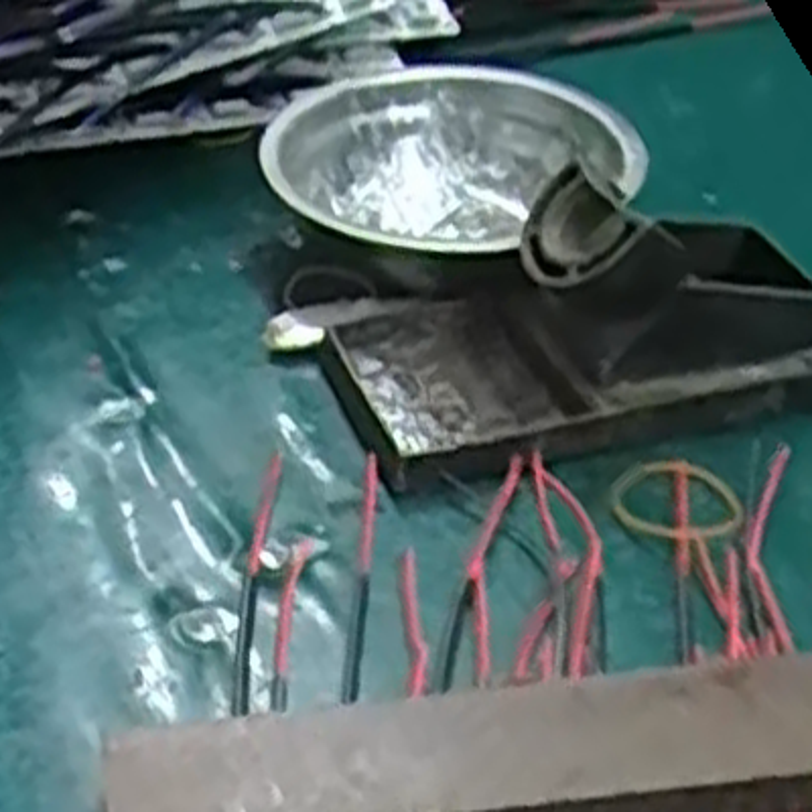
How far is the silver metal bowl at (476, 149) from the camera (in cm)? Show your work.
Edges: (256, 159), (649, 159)
Real size ≈ 14.2 cm
Size in the image = 649 - 256 = 393 px
Focal length ≈ 1460 px
Depth = focal length × real size / size in the image = 1460 × 14.2 / 393 = 52.8 cm
